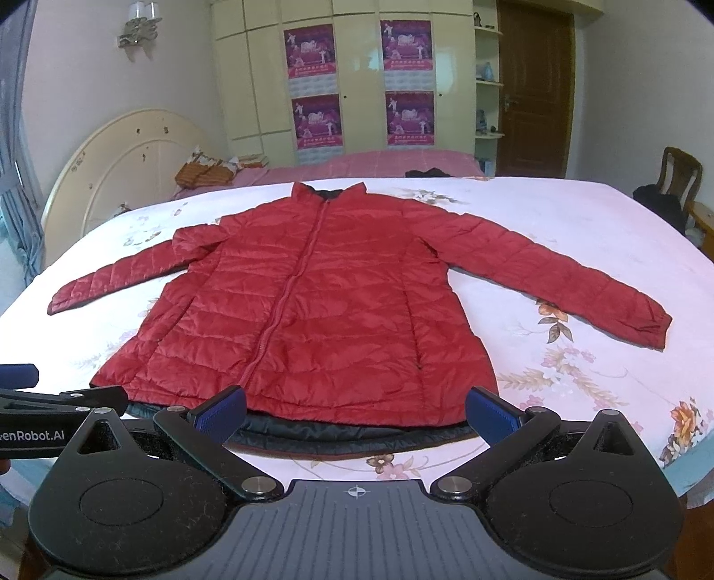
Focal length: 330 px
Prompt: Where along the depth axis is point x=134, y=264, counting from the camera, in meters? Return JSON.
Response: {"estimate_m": 0.56}

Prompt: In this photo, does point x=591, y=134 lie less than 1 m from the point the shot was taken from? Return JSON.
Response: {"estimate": false}

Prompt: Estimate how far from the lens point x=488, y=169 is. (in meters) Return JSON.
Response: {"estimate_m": 2.81}

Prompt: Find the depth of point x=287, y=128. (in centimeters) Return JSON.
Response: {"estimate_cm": 236}

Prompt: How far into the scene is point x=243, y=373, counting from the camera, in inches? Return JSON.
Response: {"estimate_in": 12}

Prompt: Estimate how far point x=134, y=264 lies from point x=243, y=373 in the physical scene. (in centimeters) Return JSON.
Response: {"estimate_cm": 45}

